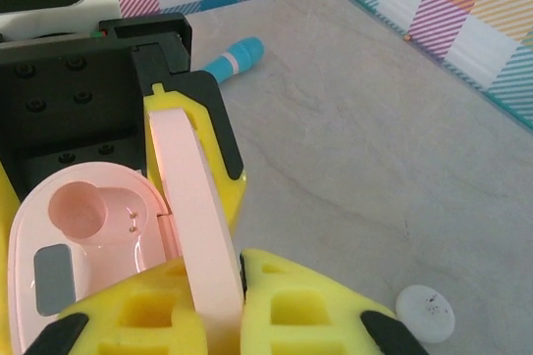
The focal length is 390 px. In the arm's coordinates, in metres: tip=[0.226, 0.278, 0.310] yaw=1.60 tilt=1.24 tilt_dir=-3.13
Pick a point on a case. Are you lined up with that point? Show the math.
Case: at (194, 233)
Going straight down, the gripper lands at: (223, 272)
Gap right in the image ≈ -0.006 m
Gap up in the image ≈ -0.007 m, after correcting for the viewing angle (in raw pixels, the point is above the landing spot)
Image right, in the arm's axes = (cos(yaw), sin(yaw)) = (cos(1.60), sin(1.60)) = (-0.029, 1.000)
Image up, in the arm's axes = (-sin(yaw), cos(yaw)) = (-1.000, -0.029)
Move = gap right × image right + gap up × image up = -0.006 × (-0.029, 1.000) + (-0.007) × (-1.000, -0.029) = (0.007, -0.006) m
Target = tip + move = (0.226, 0.278) + (0.007, -0.006) = (0.233, 0.272) m
Length of the move = √(0.007² + (-0.006)²) = 0.009 m
Lined up (within 0.02 m)? 0.009 < 0.02, so yes
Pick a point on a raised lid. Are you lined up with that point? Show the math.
Raised lid: at (190, 204)
Going straight down, the gripper lands at: (223, 272)
Gap right in the image ≈ -0.007 m
Gap up in the image ≈ -0.002 m
Image right, in the arm's axes = (cos(yaw), sin(yaw)) = (cos(1.60), sin(1.60)) = (-0.029, 1.000)
Image up, in the arm's axes = (-sin(yaw), cos(yaw)) = (-1.000, -0.029)
Move = gap right × image right + gap up × image up = -0.007 × (-0.029, 1.000) + (-0.002) × (-1.000, -0.029) = (0.002, -0.007) m
Target = tip + move = (0.226, 0.278) + (0.002, -0.007) = (0.228, 0.271) m
Length of the move = √(0.002² + (-0.007)²) = 0.007 m
Lined up (within 0.02 m)? 0.007 < 0.02, so yes
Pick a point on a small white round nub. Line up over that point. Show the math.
Small white round nub: at (426, 312)
Going straight down, the gripper lands at: (223, 272)
Gap right in the image ≈ 0.198 m
Gap up in the image ≈ 0.084 m, after correcting for the viewing angle (in raw pixels, the point is below the landing spot)
Image right, in the arm's axes = (cos(yaw), sin(yaw)) = (cos(1.60), sin(1.60)) = (-0.029, 1.000)
Image up, in the arm's axes = (-sin(yaw), cos(yaw)) = (-1.000, -0.029)
Move = gap right × image right + gap up × image up = 0.198 × (-0.029, 1.000) + 0.084 × (-1.000, -0.029) = (-0.090, 0.196) m
Target = tip + move = (0.226, 0.278) + (-0.090, 0.196) = (0.136, 0.474) m
Length of the move = √((-0.090)² + 0.196²) = 0.216 m
Lined up before the move (within 0.02 m)? 0.216 ≥ 0.02, so no
